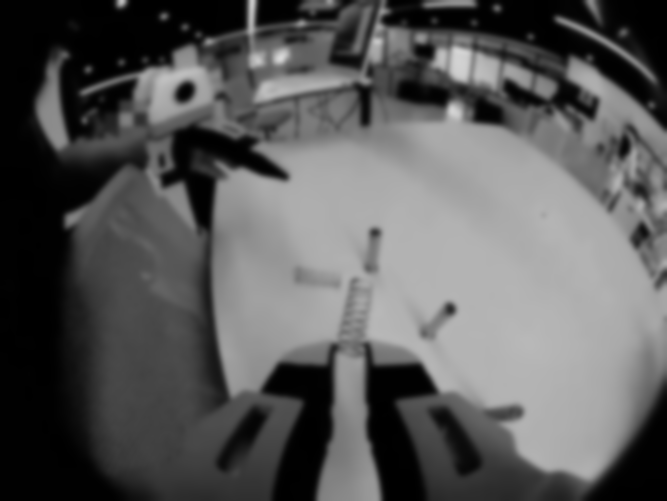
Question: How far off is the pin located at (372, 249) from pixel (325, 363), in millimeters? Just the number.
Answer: 151

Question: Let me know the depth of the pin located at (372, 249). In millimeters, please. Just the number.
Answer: 225

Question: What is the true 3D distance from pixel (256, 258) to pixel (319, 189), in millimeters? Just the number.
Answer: 162

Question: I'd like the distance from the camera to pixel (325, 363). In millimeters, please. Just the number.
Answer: 86

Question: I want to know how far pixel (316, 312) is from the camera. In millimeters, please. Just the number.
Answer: 220

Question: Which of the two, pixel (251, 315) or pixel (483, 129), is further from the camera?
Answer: pixel (483, 129)

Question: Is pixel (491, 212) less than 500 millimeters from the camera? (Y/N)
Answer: Y

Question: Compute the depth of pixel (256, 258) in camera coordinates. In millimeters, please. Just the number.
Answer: 269

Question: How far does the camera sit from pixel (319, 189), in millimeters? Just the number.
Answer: 363

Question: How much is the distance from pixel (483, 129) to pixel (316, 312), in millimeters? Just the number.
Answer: 928

